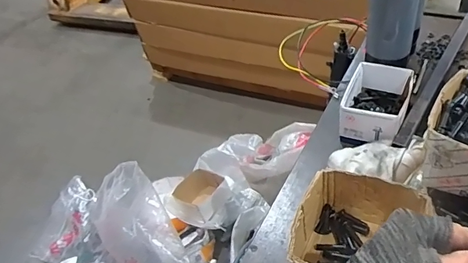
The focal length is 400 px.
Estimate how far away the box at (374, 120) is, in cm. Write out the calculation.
Endpoints: (370, 62), (370, 142)
True span ~ 12.3 cm
Apparent span = 142 - 62 = 80 px
Distance from the camera = focal length * true span / apparent span = 400 * 12.3 / 80 = 61.5 cm
